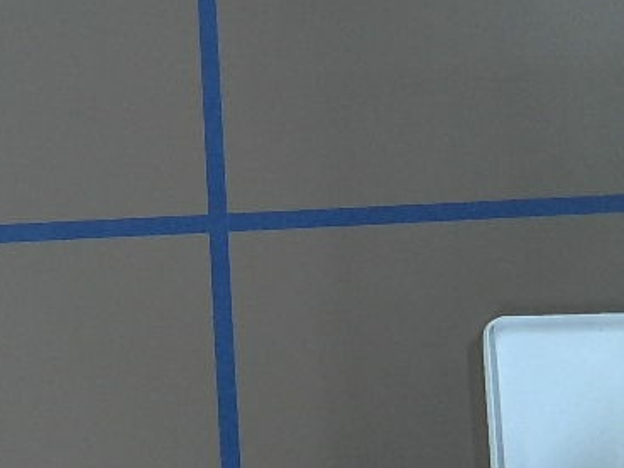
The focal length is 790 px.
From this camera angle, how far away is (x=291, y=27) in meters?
0.446

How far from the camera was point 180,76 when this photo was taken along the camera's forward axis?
434mm

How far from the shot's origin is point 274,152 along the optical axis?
1.413 ft

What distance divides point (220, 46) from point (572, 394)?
0.871ft

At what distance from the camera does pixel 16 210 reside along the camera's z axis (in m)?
0.410

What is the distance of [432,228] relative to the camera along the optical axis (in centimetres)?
43.0

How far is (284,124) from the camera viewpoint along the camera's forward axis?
0.435 meters

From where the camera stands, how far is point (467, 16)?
458 mm

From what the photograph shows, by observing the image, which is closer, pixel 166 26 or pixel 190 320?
pixel 190 320

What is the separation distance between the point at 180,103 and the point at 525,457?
261 mm

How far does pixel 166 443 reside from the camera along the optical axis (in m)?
0.393

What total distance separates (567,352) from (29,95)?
0.318 metres

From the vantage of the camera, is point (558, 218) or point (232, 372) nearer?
point (232, 372)

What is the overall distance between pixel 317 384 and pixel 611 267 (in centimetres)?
17.1

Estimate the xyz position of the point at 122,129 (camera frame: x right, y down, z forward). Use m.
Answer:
(-0.103, -0.057, 0.425)

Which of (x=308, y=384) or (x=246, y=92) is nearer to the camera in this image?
(x=308, y=384)

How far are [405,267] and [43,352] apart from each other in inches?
7.69

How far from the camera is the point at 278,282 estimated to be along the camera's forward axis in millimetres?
416

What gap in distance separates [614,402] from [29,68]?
1.180ft

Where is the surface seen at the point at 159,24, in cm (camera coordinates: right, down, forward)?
(-8.4, -11.6, 43.9)

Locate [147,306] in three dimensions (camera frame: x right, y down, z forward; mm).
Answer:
(-86, 38, 407)
